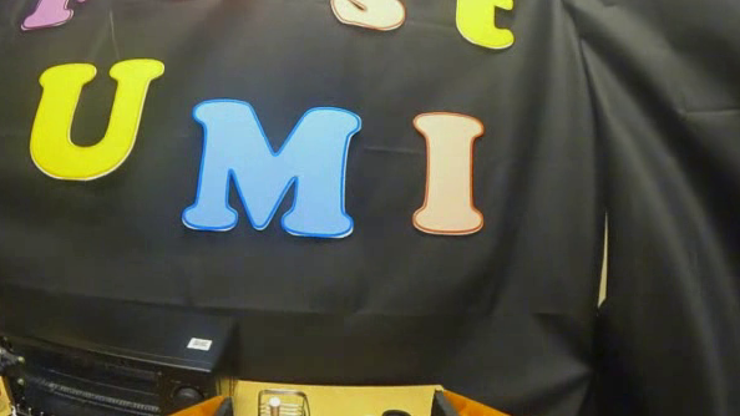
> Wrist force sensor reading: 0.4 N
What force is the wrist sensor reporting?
The wrist sensor is reporting 0.4 N.
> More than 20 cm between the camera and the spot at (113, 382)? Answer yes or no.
yes
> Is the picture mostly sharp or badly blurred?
Mostly sharp
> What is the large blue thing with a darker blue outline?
A cutout letter M
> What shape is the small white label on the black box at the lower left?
Rectangular
